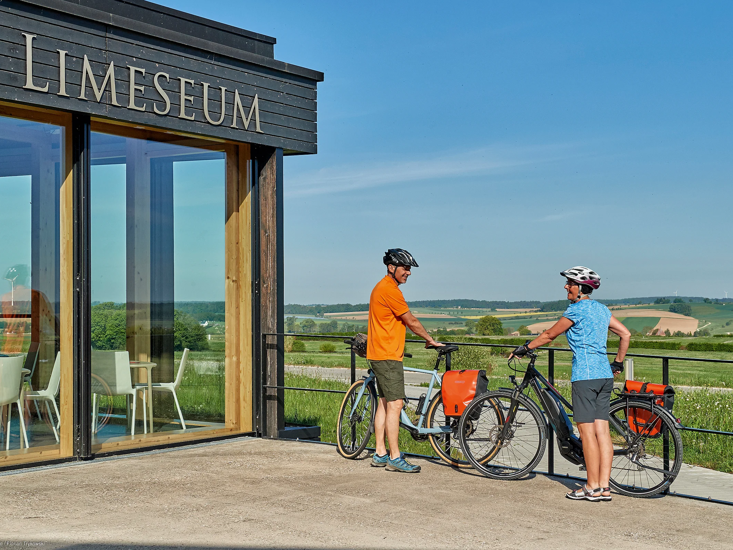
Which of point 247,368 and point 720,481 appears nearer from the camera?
point 247,368

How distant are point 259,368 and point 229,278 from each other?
921 mm

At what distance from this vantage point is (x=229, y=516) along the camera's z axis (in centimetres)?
515

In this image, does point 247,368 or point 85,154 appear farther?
point 247,368

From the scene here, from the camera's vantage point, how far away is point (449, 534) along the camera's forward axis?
480 cm

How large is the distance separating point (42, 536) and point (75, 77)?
3.58m

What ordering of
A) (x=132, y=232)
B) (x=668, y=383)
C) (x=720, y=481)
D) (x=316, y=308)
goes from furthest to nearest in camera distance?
(x=316, y=308), (x=720, y=481), (x=132, y=232), (x=668, y=383)

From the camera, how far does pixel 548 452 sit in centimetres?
656

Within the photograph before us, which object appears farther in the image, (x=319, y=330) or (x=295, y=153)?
(x=319, y=330)

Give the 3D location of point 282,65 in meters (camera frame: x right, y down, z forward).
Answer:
(-0.81, -2.02, 8.20)

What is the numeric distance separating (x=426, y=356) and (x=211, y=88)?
4685 centimetres

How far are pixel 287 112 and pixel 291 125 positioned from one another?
0.43 feet

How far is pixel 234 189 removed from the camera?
824 centimetres

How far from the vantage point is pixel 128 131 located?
290 inches

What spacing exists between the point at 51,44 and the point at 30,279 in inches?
72.5

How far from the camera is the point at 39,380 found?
6.78 metres

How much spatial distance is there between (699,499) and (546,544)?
1.77 meters

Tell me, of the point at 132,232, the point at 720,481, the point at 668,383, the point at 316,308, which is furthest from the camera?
the point at 316,308

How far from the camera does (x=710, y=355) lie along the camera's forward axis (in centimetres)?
6088

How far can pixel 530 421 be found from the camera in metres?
6.38

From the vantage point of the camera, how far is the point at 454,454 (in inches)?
288

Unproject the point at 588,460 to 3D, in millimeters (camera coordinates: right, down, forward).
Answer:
(1463, 1224, 5636)

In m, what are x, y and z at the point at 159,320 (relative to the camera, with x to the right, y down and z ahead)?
(-1.89, 0.41, 7.76)
